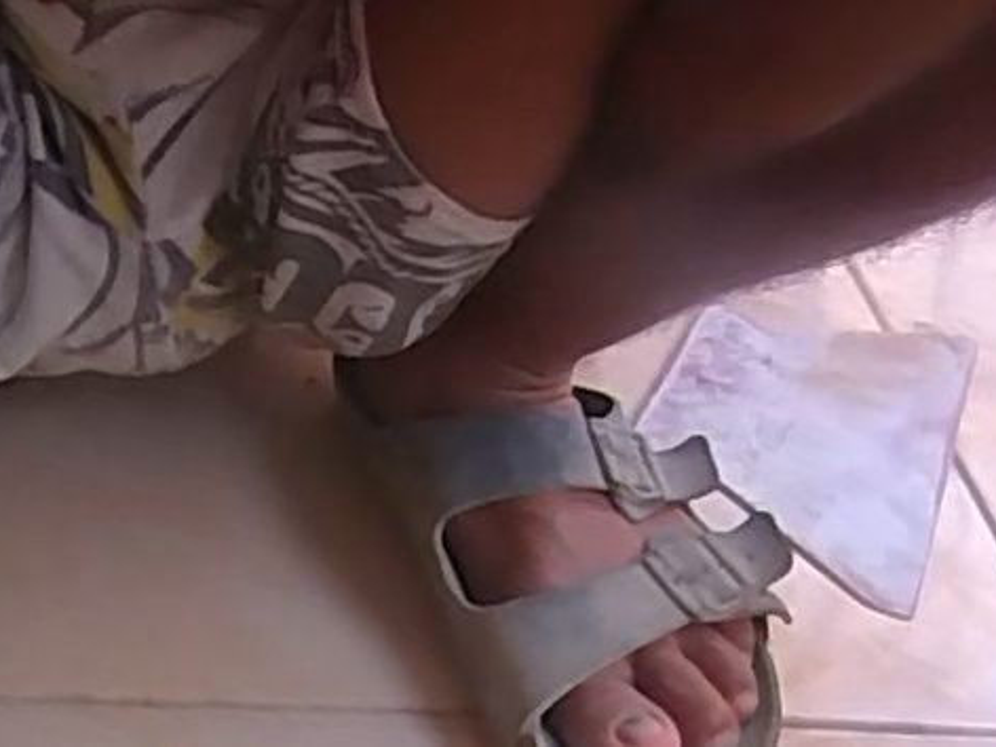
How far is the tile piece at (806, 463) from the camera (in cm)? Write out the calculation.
Edges: (639, 412), (945, 486)
Actual span ≈ 14.3 cm
Span in the image = sqrt((945 - 639)^2 + (486 - 412)^2) = 315 px
Focal length ≈ 1320 px
Depth = focal length * actual span / span in the image = 1320 * 14.3 / 315 = 59.9 cm
